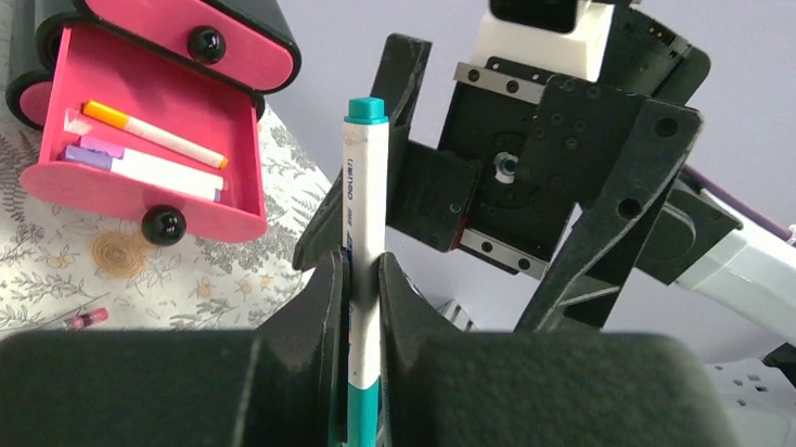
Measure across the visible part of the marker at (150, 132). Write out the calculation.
Real span ≈ 12.2 cm
Edge pixels: (84, 105), (227, 164)
Span in the image = √((227 - 84)² + (164 - 105)²) = 155 px
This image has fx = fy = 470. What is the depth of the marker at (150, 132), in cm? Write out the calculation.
Distance from the camera = focal length × real span / span in the image = 470 × 12.2 / 155 = 37.0 cm
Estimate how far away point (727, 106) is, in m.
0.570
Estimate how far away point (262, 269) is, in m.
0.486
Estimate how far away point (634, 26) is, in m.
0.240
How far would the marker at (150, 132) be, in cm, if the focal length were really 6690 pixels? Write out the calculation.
Distance from the camera = focal length × real span / span in the image = 6690 × 12.2 / 155 = 526.6 cm
